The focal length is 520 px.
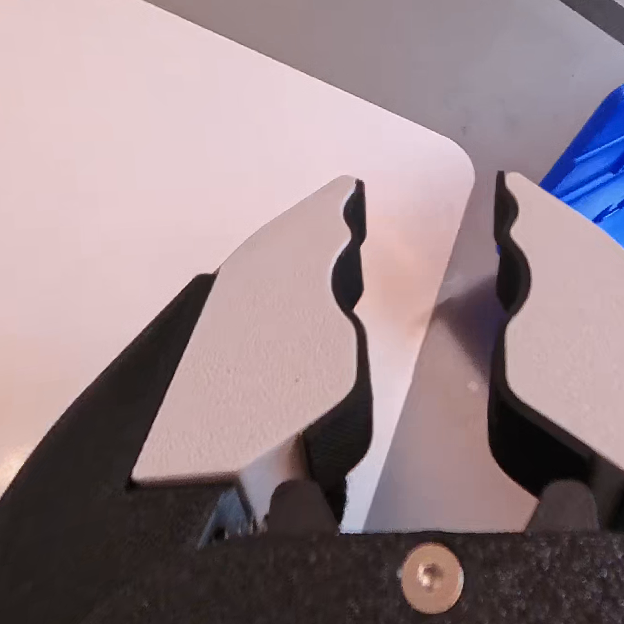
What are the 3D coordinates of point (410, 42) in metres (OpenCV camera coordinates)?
(0.055, -0.154, 0.270)

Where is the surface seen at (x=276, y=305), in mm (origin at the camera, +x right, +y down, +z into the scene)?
(-5, -2, 92)

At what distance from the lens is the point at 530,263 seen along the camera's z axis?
89mm

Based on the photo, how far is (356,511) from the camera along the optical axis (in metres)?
0.179

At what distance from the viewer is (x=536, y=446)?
0.069 meters

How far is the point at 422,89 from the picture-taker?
0.256m

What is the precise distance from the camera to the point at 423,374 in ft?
0.650

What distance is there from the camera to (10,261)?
0.200m

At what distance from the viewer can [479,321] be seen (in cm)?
20.8

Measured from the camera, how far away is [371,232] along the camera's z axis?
21.8cm

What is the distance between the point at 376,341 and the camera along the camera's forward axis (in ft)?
0.657

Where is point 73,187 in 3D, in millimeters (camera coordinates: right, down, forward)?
(-84, -49, 212)
